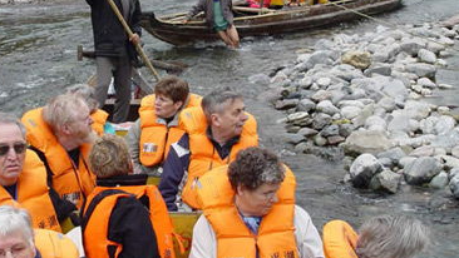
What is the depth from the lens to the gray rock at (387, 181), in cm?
624.6
